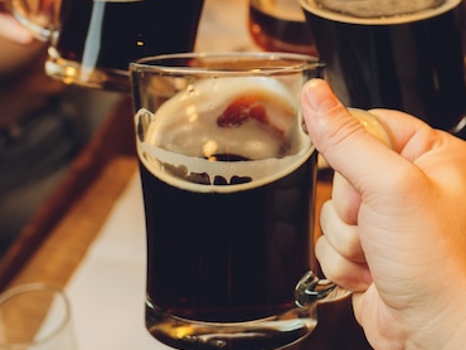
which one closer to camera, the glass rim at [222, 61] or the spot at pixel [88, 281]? the glass rim at [222, 61]
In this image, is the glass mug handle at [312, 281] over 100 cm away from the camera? no
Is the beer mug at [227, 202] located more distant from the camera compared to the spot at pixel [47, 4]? no
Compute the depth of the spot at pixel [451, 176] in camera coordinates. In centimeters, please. 52.9 cm
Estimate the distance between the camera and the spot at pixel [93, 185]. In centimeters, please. 82.3 cm
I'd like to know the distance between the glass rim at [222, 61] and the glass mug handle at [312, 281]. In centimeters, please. 11.7 cm
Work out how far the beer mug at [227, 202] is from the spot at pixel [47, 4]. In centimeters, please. 30.1 cm
